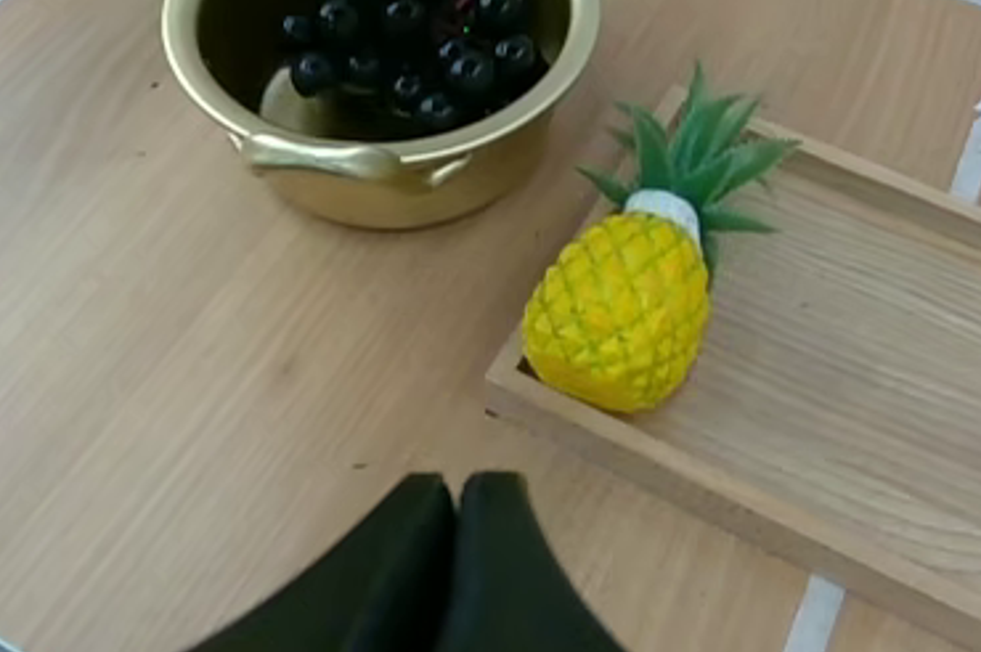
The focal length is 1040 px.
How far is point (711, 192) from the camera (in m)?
0.362
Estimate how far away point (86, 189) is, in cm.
42.7
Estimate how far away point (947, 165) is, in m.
0.453
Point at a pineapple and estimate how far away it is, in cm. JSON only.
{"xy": [613, 322], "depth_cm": 32.5}
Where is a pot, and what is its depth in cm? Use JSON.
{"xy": [343, 173], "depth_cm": 32.5}
